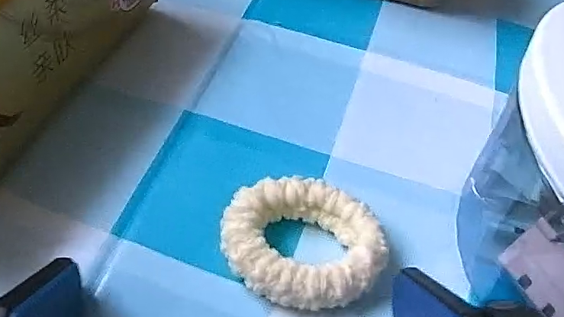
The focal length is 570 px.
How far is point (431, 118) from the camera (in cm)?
20.3
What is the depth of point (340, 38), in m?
0.23
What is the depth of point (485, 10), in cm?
24.9
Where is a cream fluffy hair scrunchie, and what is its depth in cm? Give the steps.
Position in the image: (288, 282)
Opposite edges: (230, 203), (372, 284)
Span in the image = √((372 − 230)² + (284 − 203)²) = 163 px
Real span ≈ 4.7 cm
Distance = focal length × real span / span in the image = 570 × 4.7 / 163 = 16.4 cm
